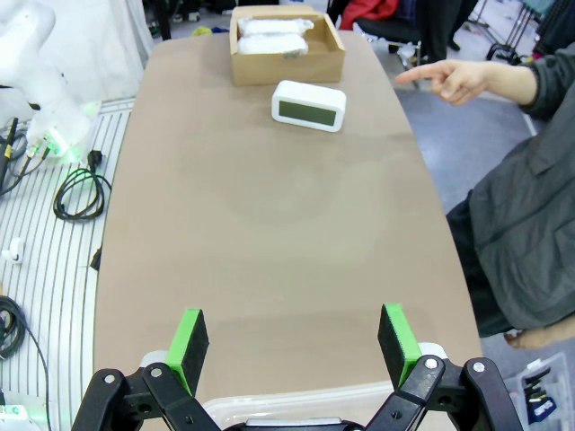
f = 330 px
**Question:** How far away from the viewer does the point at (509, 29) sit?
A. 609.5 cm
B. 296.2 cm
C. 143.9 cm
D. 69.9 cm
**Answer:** B

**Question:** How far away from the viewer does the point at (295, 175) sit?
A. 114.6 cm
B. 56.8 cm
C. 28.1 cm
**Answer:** B

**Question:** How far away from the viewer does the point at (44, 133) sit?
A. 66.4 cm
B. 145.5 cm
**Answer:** A

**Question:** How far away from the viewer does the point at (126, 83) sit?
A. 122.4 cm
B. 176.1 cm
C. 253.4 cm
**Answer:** B

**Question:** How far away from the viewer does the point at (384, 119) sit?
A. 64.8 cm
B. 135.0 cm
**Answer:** A

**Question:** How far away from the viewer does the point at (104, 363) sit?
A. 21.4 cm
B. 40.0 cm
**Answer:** B

